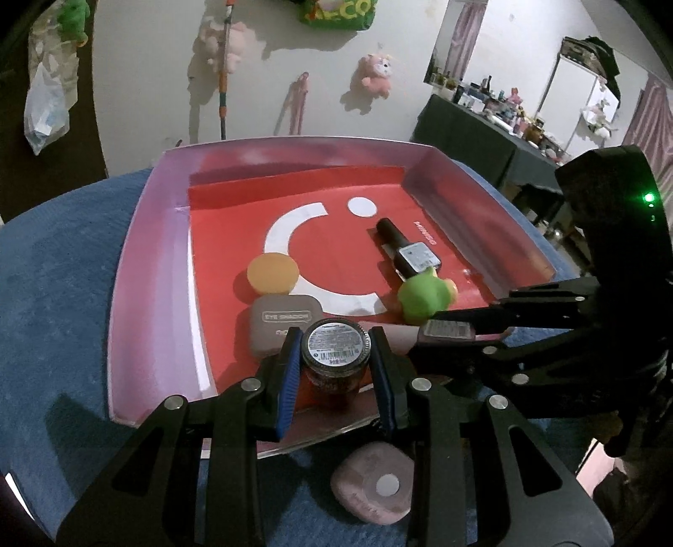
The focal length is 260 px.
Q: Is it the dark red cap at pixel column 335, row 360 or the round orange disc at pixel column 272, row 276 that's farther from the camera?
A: The round orange disc.
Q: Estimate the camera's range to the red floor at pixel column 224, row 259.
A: ~201 mm.
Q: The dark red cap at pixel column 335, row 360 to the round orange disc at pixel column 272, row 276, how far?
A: ~97 mm.
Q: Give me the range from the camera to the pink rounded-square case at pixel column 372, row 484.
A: ~97 mm.
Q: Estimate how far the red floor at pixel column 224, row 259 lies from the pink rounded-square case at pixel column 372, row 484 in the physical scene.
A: ~191 mm.
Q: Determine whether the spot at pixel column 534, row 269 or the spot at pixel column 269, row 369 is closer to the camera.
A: The spot at pixel column 269, row 369.
